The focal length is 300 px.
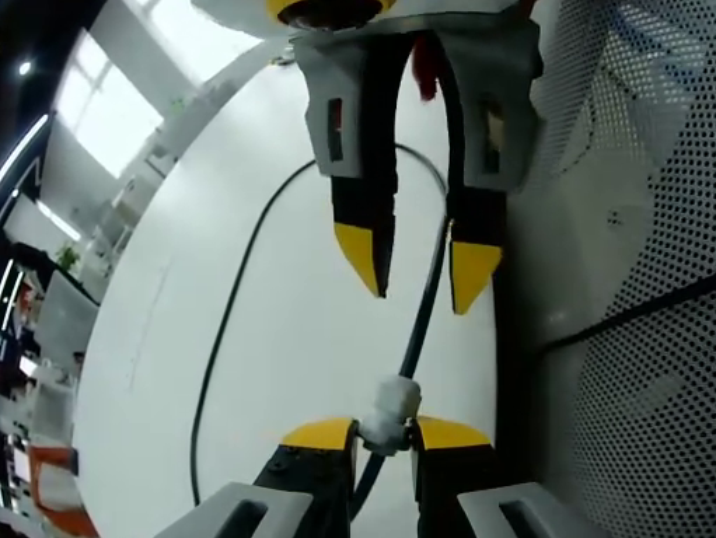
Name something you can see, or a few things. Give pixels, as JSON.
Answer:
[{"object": "thin black cable", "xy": [423, 314]}, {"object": "small white cable gland", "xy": [390, 409]}]

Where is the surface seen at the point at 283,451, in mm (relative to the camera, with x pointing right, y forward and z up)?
(-23, 72, -52)

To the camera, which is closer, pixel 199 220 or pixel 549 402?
pixel 549 402

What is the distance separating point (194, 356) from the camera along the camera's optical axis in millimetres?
330

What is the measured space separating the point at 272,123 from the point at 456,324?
64.5 cm

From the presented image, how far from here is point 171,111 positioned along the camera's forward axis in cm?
204.3

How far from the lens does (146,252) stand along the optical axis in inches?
25.54

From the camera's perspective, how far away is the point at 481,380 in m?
0.177

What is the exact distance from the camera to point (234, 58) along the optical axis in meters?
1.879

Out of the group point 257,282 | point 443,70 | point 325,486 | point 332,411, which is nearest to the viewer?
point 325,486

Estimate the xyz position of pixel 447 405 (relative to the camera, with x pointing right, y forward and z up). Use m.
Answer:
(0.060, 0.178, -0.092)

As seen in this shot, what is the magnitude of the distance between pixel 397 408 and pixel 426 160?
280 mm

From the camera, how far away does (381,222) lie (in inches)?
5.14

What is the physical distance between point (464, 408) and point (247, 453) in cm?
20.1

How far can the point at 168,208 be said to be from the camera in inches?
28.78

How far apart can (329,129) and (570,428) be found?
0.703 ft

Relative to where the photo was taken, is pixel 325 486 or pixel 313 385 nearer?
pixel 325 486

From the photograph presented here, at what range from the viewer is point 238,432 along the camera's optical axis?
0.241 meters
